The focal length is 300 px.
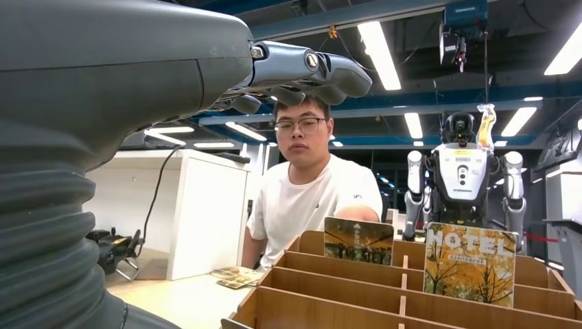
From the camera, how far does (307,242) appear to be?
10.56 inches
